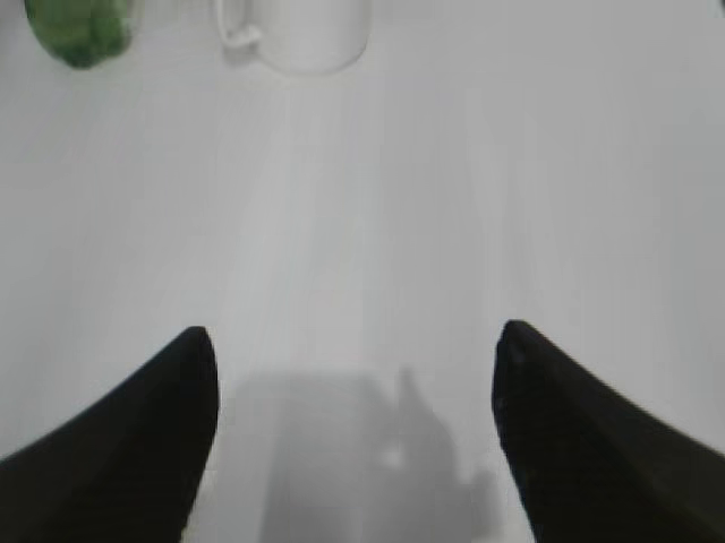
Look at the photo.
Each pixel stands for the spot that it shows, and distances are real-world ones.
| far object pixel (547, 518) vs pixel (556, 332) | pixel (556, 332) |
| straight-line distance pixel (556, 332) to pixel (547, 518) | 22.1 centimetres |
